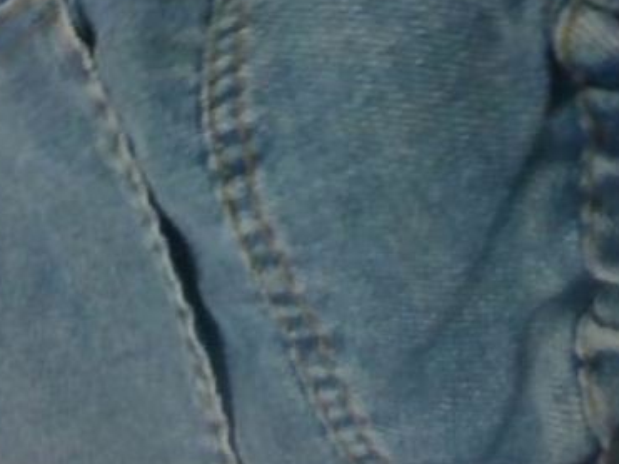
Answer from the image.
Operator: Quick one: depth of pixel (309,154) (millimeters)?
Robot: Approx. 171 mm
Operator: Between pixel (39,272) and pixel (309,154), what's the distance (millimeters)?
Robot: Approx. 97 mm
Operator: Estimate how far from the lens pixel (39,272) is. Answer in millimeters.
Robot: Approx. 240 mm
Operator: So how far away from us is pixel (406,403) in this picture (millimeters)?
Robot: Approx. 171 mm
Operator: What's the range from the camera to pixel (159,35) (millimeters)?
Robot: Approx. 192 mm
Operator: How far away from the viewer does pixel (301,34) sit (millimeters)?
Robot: Approx. 169 mm
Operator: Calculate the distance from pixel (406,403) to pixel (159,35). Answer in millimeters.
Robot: Approx. 82 mm
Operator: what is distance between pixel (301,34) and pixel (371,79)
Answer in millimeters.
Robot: Approx. 15 mm
